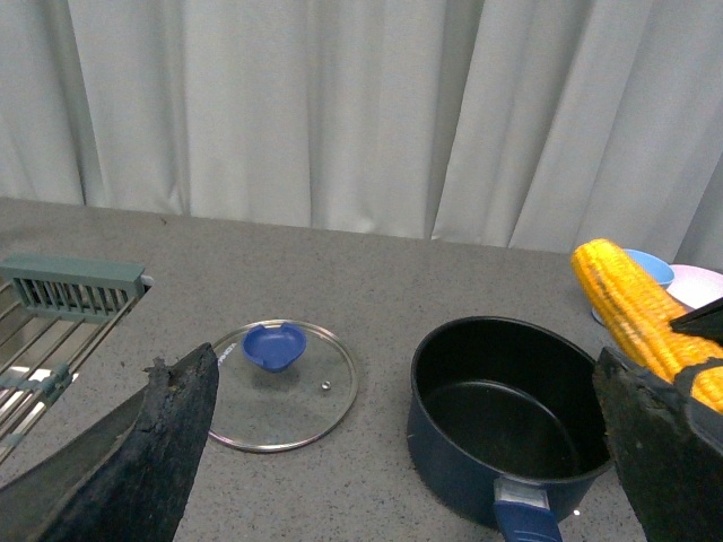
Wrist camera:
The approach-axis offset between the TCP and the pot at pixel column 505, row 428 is 21.7 centimetres.
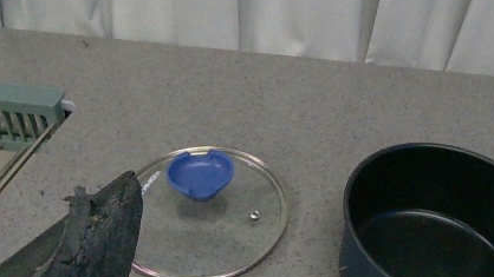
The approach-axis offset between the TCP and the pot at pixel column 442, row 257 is 21.8 centimetres.
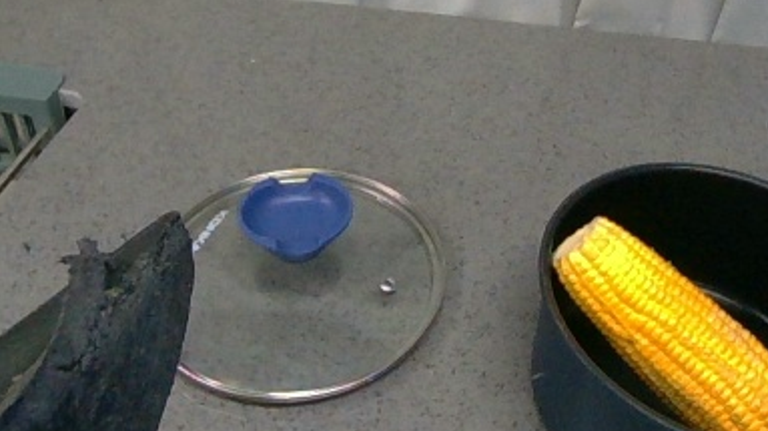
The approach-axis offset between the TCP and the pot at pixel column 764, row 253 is 25.2 centimetres.
